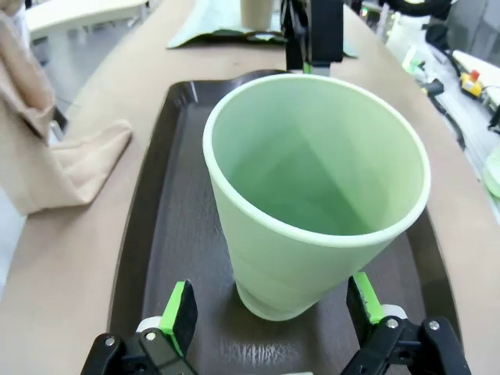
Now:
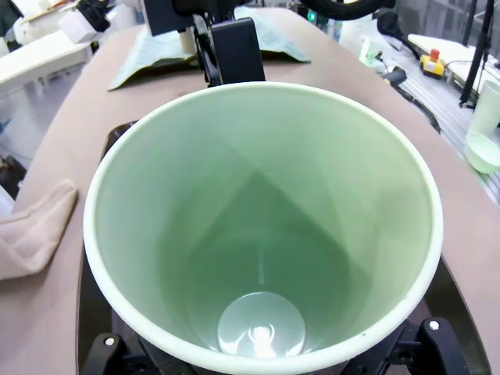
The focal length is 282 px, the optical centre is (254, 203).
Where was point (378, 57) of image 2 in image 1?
[421, 66]
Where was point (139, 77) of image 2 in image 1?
[196, 41]
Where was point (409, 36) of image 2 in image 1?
[454, 52]
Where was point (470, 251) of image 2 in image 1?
[466, 253]
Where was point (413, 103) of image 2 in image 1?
[445, 116]
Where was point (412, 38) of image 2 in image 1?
[457, 55]
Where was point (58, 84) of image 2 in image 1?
[103, 35]
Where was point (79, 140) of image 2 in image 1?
[136, 88]
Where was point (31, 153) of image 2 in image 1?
[65, 96]
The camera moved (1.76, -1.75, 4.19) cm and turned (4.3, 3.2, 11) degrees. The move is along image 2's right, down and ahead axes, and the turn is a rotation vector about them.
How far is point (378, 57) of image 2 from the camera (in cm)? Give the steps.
Match in image 1: (421, 66)
Lens distortion: too large to triangulate
Depth by eye ≈ 76.3 cm
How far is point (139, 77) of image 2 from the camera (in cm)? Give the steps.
Match in image 1: (196, 41)
Lens distortion: too large to triangulate
Depth by eye ≈ 45.5 cm
